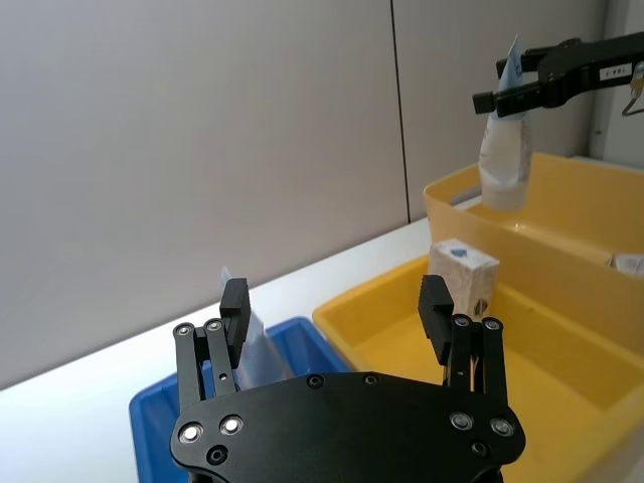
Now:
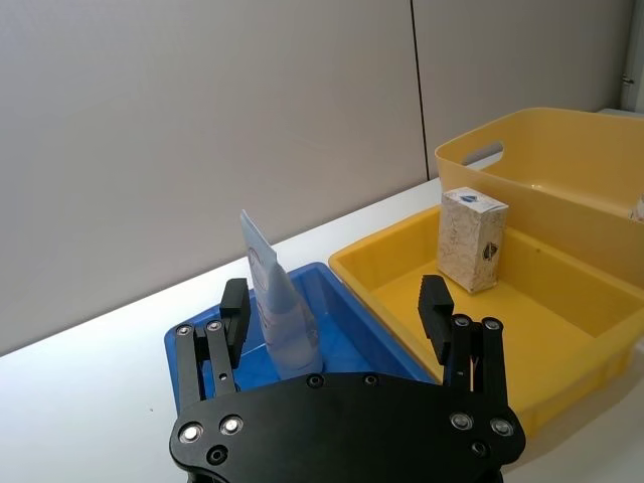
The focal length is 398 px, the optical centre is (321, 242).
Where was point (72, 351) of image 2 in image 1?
[17, 413]
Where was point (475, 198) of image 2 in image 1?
[465, 252]
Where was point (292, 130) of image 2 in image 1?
[273, 171]
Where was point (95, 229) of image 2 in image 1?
[53, 274]
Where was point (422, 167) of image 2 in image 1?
[404, 210]
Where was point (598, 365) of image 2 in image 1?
[610, 451]
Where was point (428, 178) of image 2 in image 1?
[409, 221]
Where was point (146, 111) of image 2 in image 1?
[118, 149]
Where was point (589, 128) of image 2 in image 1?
[569, 180]
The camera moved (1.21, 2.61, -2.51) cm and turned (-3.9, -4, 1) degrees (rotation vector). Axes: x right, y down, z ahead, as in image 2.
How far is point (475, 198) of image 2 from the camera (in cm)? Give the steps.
Match in image 1: (465, 252)
Lens distortion: small
Corrected for the turn = (465, 252) rotated by (3.9, 4, -1) degrees = (497, 222)
Parallax in y = 222 - 198 = 24 px
Pixels from centre = 222 - 242 = -20 px
Depth = (focal length × move down - pixels from centre × move ahead) / parallax = (398 × 2.61 - (-20) × (-2.51)) / 24 = (1038.78 - 50.2) / 24 = 988.58 / 24 = 41.2 cm
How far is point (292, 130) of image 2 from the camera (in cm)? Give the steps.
Match in image 1: (273, 171)
Lens distortion: small
Corrected for the turn = (273, 171) rotated by (3.9, 4, -1) degrees = (299, 144)
Parallax in y = 144 - 130 = 14 px
Pixels from centre = 144 - 242 = -98 px
Depth = (focal length × move down - pixels from centre × move ahead) / parallax = (398 × 2.61 - (-98) × (-2.51)) / 14 = (1038.78 - 245.98) / 14 = 792.8 / 14 = 56.6 cm
